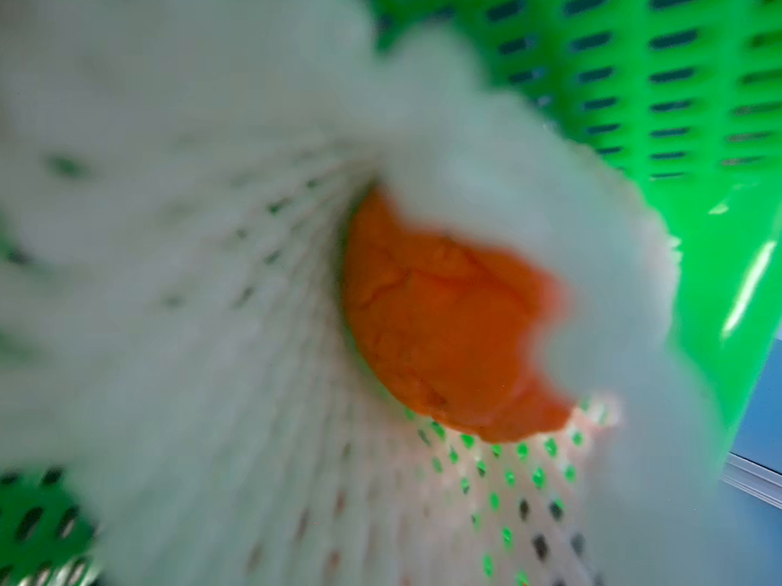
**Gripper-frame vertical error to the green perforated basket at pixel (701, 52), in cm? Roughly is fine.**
9 up

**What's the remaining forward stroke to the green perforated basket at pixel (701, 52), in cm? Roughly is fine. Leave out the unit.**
1

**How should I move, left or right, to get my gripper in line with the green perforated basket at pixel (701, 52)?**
right

